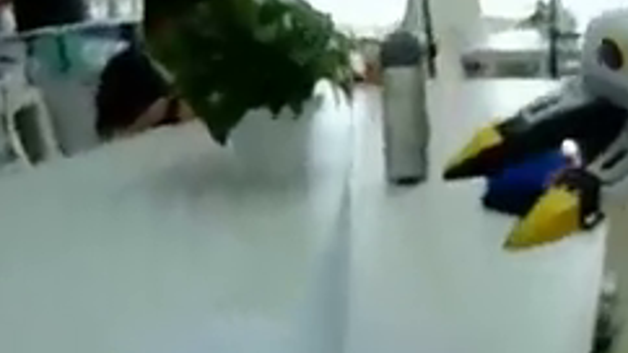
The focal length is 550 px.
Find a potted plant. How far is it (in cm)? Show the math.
Pixel: (250, 60)
Endpoints: (214, 137), (301, 1)
Size in the image = √((301 - 214)² + (137 - 1)²) = 161 px
Physical size ≈ 26.3 cm
Distance = focal length × physical size / size in the image = 550 × 26.3 / 161 = 89.8 cm
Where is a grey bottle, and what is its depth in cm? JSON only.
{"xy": [400, 53], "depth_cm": 83.7}
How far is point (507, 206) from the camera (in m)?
0.723
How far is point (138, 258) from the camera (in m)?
0.651
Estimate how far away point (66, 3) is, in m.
3.997
